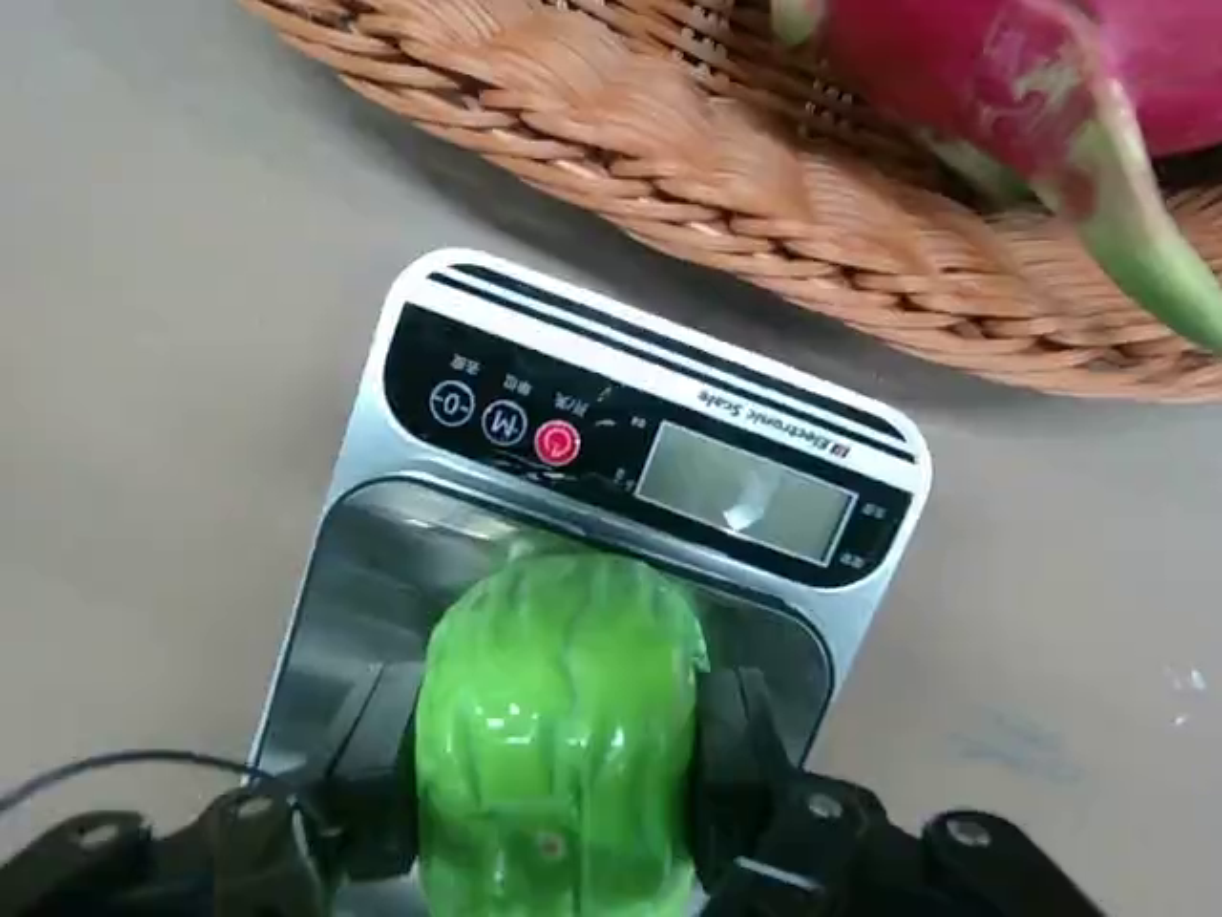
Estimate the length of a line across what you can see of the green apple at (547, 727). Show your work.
True size ≈ 4.4 cm
Endpoints: (415, 727), (695, 727)
Apparent size = 695 - 415 = 280 px
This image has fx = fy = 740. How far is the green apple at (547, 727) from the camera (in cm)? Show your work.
Depth = focal length · true size / apparent size = 740 · 4.4 / 280 = 11.6 cm
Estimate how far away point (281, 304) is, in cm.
20.5
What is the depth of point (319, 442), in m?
0.211
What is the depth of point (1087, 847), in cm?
22.9
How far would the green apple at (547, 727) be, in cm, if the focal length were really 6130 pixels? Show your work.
Depth = focal length · true size / apparent size = 6130 · 4.4 / 280 = 96.3 cm
